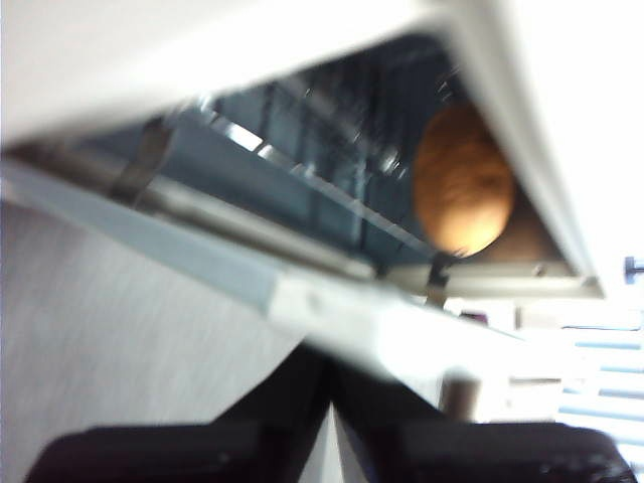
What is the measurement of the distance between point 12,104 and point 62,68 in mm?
23

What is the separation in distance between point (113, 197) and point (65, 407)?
0.365 feet

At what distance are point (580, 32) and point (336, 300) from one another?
0.196 feet

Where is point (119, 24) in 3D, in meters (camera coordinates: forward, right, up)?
(0.081, -0.037, 0.039)

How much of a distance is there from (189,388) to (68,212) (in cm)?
18.3

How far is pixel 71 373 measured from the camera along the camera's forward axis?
0.21 meters

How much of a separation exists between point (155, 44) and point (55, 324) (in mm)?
172

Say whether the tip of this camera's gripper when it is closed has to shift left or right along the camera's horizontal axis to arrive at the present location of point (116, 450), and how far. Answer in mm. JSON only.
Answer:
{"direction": "left", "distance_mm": 26}

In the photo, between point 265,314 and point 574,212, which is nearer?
point 265,314

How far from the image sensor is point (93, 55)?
89mm

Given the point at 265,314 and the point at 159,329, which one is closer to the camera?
the point at 265,314

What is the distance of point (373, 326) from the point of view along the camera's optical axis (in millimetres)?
76

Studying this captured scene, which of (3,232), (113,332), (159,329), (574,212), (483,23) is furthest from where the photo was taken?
(159,329)

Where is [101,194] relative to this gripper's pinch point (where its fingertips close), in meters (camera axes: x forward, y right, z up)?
(0.036, -0.080, 0.046)

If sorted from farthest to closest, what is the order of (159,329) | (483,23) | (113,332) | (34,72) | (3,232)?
(159,329) → (113,332) → (3,232) → (34,72) → (483,23)

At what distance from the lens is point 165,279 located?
0.26 metres

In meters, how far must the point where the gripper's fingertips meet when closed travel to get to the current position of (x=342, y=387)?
0.03

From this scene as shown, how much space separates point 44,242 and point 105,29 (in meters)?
0.15

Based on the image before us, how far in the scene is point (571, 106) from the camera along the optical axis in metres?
0.09

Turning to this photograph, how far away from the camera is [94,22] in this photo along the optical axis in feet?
0.27

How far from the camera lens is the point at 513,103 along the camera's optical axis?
0.296 ft

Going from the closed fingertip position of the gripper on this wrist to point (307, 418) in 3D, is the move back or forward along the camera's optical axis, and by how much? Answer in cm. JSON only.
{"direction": "back", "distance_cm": 3.7}

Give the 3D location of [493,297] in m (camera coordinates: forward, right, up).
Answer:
(0.296, 0.106, -0.036)

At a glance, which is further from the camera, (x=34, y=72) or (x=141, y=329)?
(x=141, y=329)

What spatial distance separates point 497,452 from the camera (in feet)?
0.17

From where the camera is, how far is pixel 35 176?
0.12m

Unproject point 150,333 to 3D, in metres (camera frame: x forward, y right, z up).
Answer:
(0.247, -0.097, -0.049)
